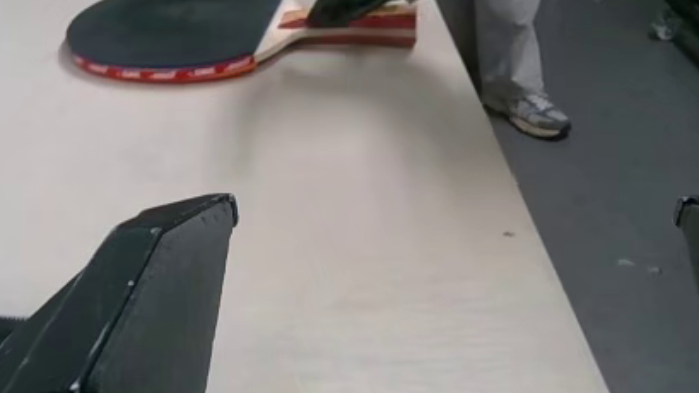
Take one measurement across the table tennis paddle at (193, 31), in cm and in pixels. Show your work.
Real size ≈ 24.2 cm
Edges: (67, 41), (414, 15)
Size in the image = √((414 − 67)² + (41 − 15)²) = 348 px
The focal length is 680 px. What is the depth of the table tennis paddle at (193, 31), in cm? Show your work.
Distance = focal length × real size / size in the image = 680 × 24.2 / 348 = 47.3 cm
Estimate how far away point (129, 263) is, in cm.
7.1
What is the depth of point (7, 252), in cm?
29.7
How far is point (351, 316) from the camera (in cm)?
27.2
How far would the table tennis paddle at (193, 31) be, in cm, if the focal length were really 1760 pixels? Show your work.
Distance = focal length × real size / size in the image = 1760 × 24.2 / 348 = 122.4 cm
